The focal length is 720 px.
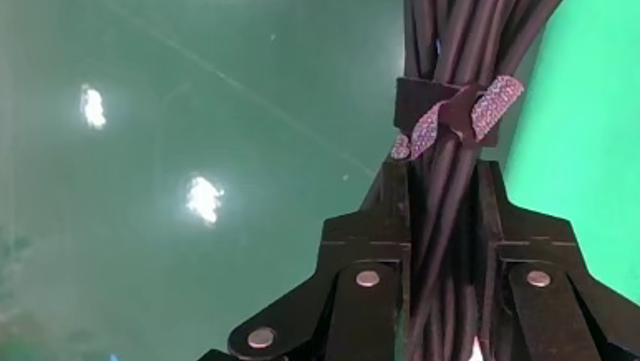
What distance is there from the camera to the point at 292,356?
10.8 centimetres

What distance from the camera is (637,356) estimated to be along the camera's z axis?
3.93 inches

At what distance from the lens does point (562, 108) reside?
1.348 ft

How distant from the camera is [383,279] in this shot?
12.1cm

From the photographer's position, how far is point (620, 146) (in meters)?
0.393
